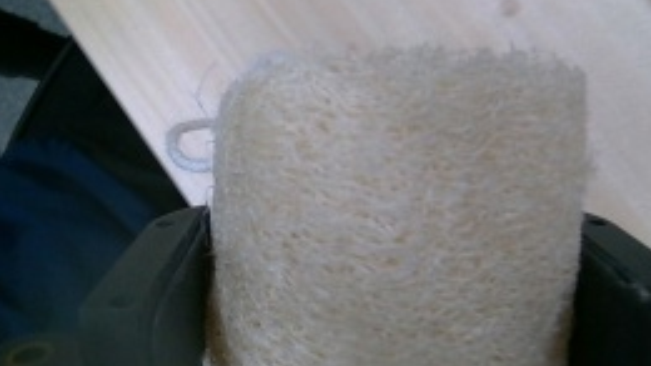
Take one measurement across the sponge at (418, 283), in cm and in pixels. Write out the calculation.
True size ≈ 5.3 cm
Edges: (217, 270), (571, 294)
Size in the image = √((571 − 217)² + (294 − 270)²) = 355 px
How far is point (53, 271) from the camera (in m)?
0.317
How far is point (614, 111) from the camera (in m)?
0.172
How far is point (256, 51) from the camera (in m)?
0.219
